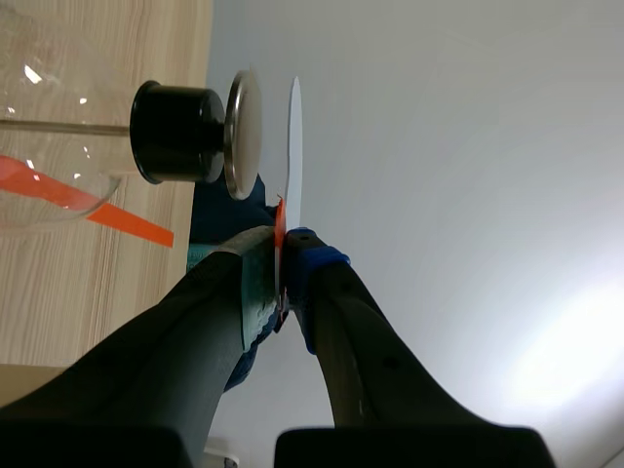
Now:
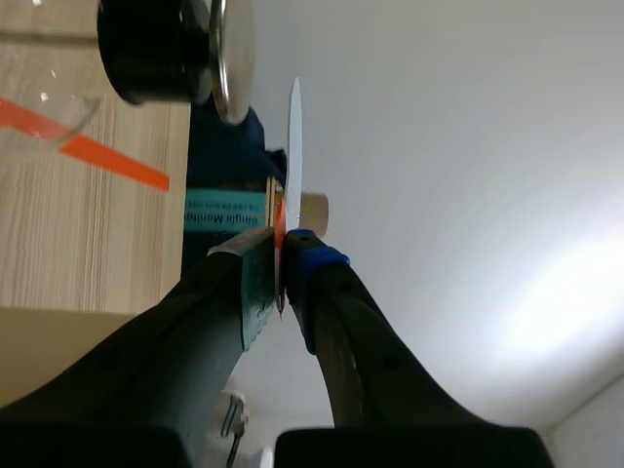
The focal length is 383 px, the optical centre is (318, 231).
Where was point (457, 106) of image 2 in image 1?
[449, 163]
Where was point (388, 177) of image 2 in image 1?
[385, 231]
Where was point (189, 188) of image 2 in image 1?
[192, 244]
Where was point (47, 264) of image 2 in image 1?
[55, 322]
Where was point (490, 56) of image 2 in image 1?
[477, 117]
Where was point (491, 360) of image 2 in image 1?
[499, 417]
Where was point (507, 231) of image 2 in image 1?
[505, 282]
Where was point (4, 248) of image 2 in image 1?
[17, 307]
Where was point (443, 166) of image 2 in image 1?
[438, 219]
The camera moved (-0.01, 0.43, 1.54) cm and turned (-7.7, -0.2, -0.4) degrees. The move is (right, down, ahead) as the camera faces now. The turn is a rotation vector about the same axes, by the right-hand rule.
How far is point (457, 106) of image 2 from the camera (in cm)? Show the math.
Match in image 1: (449, 163)
Lens distortion: small
With the camera's turn undone = (449, 163) rotated by (7.7, 0.2, 0.4) degrees = (456, 109)
Shift in y = 109 - 106 = 3 px, too small to triangulate
Estimated depth ~ 92.4 cm
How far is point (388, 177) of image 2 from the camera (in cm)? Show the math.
Match in image 1: (385, 231)
Lens distortion: small
With the camera's turn undone = (385, 231) rotated by (7.7, 0.2, 0.4) degrees = (387, 180)
Shift in y = 180 - 177 = 3 px, too small to triangulate
Estimated depth ~ 107.5 cm
